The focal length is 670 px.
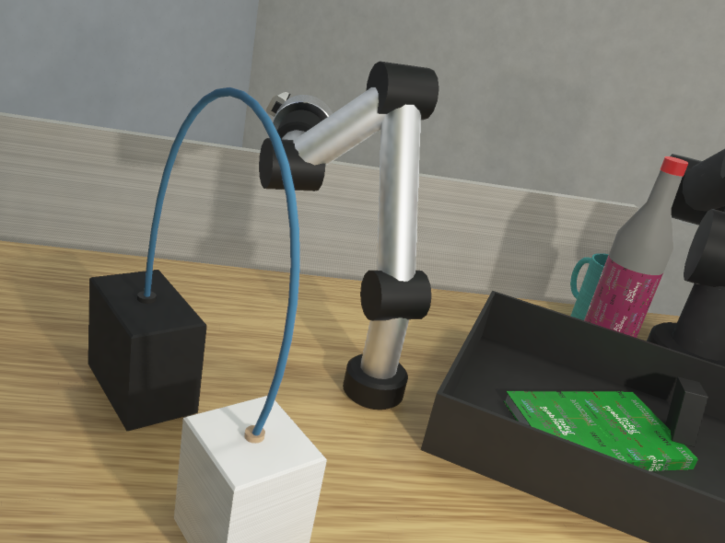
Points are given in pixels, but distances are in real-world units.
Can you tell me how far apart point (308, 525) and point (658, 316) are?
0.853 metres

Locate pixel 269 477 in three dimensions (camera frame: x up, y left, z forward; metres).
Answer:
(-0.150, 0.068, 0.487)

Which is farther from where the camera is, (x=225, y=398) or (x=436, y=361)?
(x=436, y=361)

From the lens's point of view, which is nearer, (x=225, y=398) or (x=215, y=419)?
(x=215, y=419)

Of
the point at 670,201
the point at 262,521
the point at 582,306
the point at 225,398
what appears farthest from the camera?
the point at 582,306

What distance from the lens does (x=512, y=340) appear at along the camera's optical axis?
960 mm

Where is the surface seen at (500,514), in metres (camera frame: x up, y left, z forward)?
(-0.239, -0.135, 0.655)

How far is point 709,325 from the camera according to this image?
95.5cm

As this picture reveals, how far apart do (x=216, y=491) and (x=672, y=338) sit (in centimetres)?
77.7

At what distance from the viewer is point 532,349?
0.953 metres

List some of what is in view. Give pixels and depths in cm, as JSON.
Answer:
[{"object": "book", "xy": [603, 425], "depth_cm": 79.6}, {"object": "bottle", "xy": [637, 258], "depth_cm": 90.1}]

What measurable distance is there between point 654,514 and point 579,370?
1.010 feet

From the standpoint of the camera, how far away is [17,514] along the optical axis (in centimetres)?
55.1

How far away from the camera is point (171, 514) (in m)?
0.580

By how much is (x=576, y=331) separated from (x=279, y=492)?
1.830 feet

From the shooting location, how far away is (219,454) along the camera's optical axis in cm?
49.8

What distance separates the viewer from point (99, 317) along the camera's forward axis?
2.264ft

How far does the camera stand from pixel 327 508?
0.620 meters
